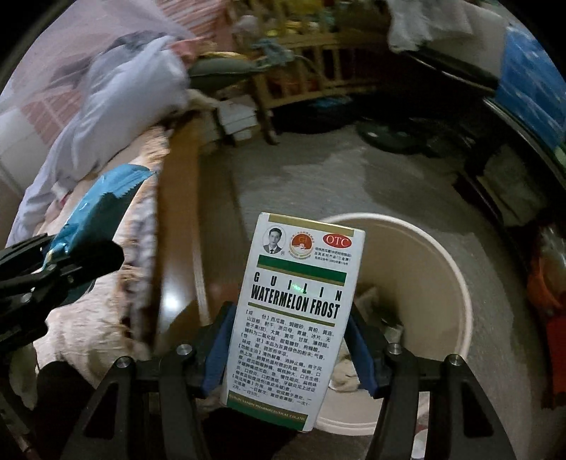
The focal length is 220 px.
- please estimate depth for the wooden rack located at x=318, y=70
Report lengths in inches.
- That's 28.8 in.
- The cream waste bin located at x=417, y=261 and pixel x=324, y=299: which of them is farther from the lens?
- Farther: the cream waste bin located at x=417, y=261
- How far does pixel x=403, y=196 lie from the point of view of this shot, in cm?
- The depth is 72.2 cm.
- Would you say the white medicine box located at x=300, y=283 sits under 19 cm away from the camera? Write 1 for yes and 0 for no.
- 1
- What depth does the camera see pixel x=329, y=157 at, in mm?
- The camera is 895 mm from pixel x=329, y=157.
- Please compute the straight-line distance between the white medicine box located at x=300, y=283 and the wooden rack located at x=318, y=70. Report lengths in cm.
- About 105.7 cm.
